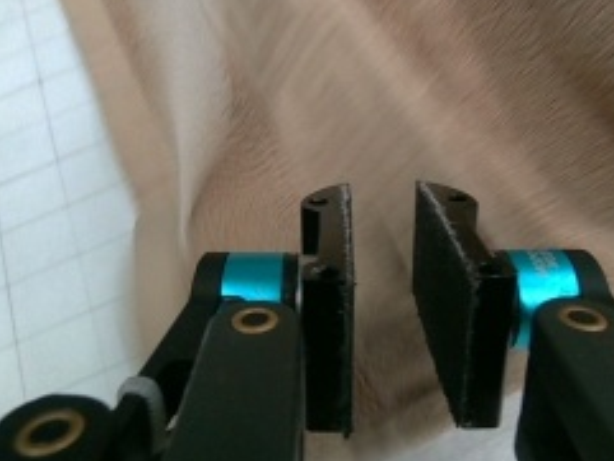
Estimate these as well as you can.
Query: How far is the surface at x=470, y=439 located from the surface at x=220, y=192? Round it.
Result: It's about 0.09 meters.
Query: Along the viewing direction, how far away is the surface at x=113, y=126? Round it.
Result: Depth: 0.20 meters.
Query: Checking: how far is the surface at x=220, y=192 from my camera right now? Round it.
Result: 0.15 meters, roughly.
Query: How far away does the surface at x=470, y=439 sit from the point where this was shot? Round it.
Result: It's 0.14 meters away.
Query: What's the distance to the surface at x=312, y=52 from the camera position? Round it.
Result: The depth is 0.18 meters.
Query: The surface at x=599, y=159 further away than the surface at x=329, y=355? Reply YES or NO.
Result: YES
Query: Give me the range from the camera to the surface at x=52, y=345. Round it.
Result: The surface at x=52, y=345 sits about 0.16 meters away.
